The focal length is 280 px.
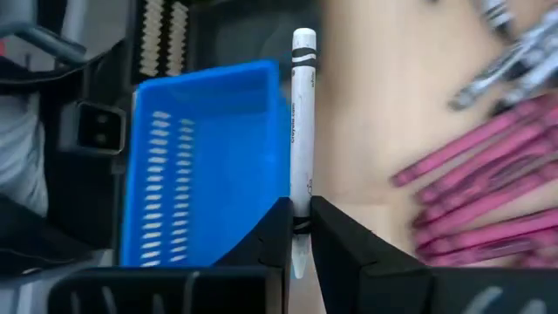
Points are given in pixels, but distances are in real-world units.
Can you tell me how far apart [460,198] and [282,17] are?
179 mm

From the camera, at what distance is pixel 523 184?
0.14 metres

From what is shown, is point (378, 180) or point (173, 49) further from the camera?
point (173, 49)

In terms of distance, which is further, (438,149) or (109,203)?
(109,203)

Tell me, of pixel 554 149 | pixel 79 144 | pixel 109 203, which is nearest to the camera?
pixel 554 149

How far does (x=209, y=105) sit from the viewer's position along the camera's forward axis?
21.5cm

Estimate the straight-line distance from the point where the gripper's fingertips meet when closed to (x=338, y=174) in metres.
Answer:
0.09

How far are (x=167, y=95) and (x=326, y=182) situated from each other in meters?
0.13

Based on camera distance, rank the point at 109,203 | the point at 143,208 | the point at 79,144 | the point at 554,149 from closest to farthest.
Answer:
the point at 554,149, the point at 143,208, the point at 79,144, the point at 109,203

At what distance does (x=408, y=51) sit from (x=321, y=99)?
6.3 cm

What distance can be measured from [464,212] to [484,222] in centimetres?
1.3

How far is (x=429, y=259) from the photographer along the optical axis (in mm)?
159

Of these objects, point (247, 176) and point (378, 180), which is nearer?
point (378, 180)

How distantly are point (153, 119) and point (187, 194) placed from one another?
6.6cm

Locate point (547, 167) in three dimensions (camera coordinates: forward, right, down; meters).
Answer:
(0.142, 0.138, 0.005)

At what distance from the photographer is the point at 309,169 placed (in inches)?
4.05

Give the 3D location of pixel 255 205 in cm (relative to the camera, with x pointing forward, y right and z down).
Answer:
(21.4, -1.6, 3.5)

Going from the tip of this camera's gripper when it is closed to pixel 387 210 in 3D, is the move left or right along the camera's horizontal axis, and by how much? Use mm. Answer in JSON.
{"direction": "right", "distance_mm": 59}

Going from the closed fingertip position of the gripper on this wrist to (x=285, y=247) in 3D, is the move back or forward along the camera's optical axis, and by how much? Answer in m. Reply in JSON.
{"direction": "back", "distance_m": 0.041}

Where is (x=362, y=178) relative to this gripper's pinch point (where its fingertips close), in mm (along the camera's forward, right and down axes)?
(76, 45, -6)

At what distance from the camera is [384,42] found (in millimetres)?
189

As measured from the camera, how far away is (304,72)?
0.329 feet

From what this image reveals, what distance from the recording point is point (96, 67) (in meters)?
0.28

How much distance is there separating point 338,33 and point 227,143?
118 millimetres

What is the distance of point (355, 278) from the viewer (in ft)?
0.21

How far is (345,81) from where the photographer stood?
0.20 metres

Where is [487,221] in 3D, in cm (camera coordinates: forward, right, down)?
(15.4, 11.6, 3.5)
